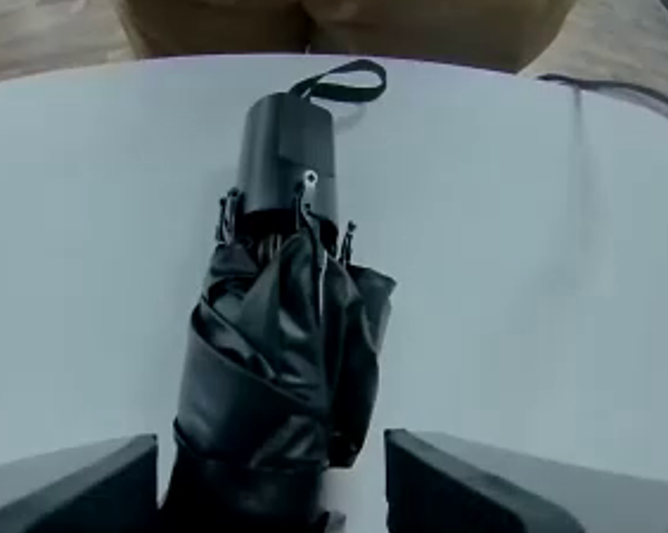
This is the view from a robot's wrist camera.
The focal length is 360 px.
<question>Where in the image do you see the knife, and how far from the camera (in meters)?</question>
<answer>Can't see any knife</answer>
<question>Find the folded black umbrella. Give the pixel, then the depth in meters.</question>
<answer>[280, 351], 0.08 meters</answer>
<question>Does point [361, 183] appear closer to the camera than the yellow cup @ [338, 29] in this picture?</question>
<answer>Not found</answer>
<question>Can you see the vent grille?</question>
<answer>No</answer>
